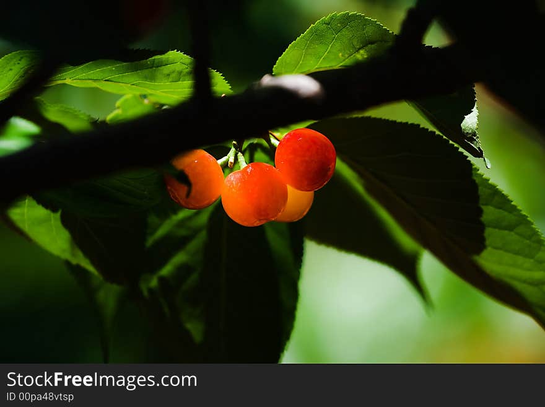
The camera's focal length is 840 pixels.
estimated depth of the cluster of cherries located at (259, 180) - 0.243 m
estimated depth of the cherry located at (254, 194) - 0.241 m
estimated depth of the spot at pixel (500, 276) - 0.284 m
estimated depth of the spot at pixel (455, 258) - 0.294 m
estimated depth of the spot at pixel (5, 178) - 0.170 m
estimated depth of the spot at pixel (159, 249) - 0.289 m
